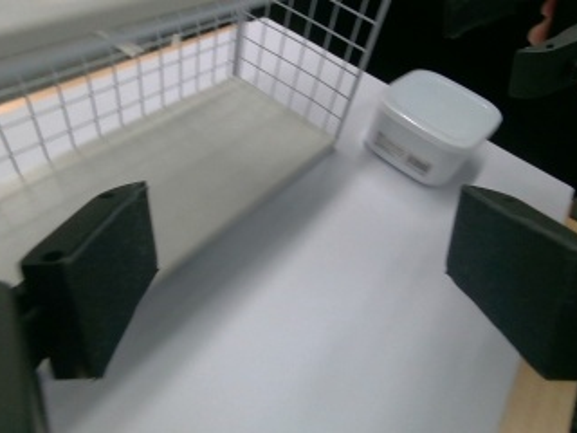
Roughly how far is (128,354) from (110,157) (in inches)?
7.03

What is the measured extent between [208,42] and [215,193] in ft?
0.958

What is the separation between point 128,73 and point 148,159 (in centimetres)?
17.1

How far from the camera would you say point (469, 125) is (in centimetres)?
40.8

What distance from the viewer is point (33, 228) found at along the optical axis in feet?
0.933

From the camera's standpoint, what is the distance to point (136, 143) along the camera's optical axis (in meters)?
0.364

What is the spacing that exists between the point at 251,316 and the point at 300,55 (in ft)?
1.366

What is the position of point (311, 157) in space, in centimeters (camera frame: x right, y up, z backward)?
(2.3, 6.0, -40.3)

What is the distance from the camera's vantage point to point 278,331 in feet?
0.949

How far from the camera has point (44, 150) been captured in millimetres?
323

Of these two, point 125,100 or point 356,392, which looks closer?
point 356,392

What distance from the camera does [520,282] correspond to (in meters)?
0.083

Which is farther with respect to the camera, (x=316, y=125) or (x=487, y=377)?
(x=316, y=125)

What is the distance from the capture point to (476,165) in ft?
1.562

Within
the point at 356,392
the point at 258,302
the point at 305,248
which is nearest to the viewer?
the point at 356,392

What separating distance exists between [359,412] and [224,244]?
16.2 centimetres

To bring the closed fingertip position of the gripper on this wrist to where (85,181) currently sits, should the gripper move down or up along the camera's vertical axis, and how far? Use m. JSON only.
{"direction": "up", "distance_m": 0.032}

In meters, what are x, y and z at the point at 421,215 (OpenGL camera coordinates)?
(0.134, 0.001, -0.402)

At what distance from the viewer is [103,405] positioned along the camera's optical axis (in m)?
0.233

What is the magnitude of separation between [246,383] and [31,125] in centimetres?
31.7

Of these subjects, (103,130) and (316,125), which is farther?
(316,125)

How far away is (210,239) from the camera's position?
316 millimetres

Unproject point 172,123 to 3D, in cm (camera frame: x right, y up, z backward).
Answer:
(-11.8, 9.4, -39.3)

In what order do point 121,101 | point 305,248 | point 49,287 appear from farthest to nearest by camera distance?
1. point 121,101
2. point 305,248
3. point 49,287

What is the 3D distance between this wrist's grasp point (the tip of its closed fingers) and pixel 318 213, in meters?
0.264

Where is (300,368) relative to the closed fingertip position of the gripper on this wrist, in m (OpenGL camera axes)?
(0.002, -0.105, -0.162)

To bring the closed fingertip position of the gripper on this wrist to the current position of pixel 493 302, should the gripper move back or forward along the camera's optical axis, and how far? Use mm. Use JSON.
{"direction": "back", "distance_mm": 21}
